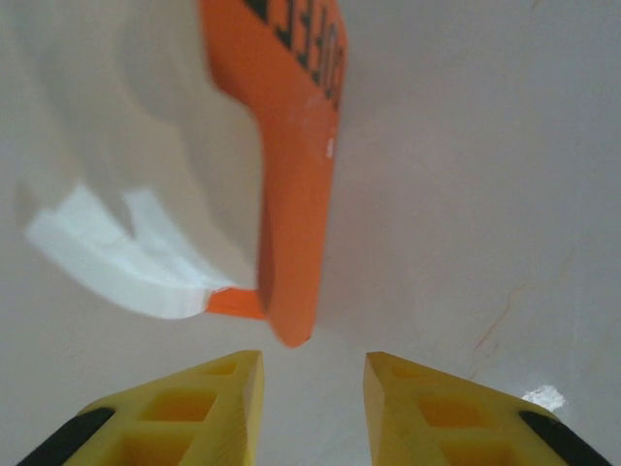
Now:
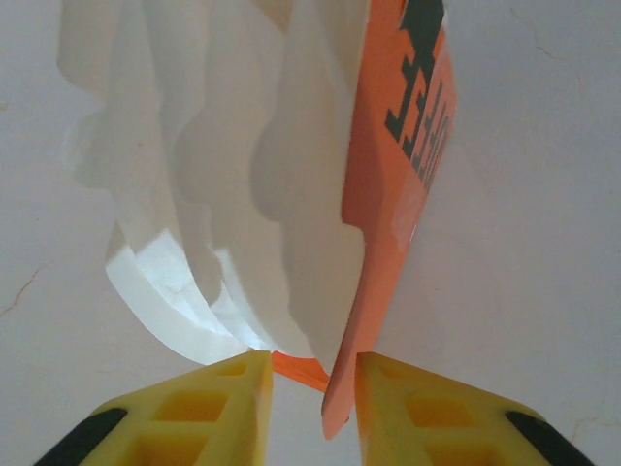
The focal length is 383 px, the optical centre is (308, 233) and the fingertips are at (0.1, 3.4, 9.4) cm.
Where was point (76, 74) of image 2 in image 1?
out of view
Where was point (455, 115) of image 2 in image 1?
[344, 27]
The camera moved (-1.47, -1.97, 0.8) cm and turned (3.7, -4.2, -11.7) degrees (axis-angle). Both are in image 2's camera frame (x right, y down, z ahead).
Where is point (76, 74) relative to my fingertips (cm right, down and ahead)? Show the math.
In image 1: out of view, so can't triangulate
Depth by eye ≈ 20.8 cm
Right of the camera ≈ -12.8 cm
Down from the camera ≈ -8.7 cm
Offset = (right, down, depth) − fingertips = (-12.8, -8.7, 20.8) − (0.1, 3.4, 9.4) = (-12.9, -12.1, 11.4) cm
Between the fingers? no
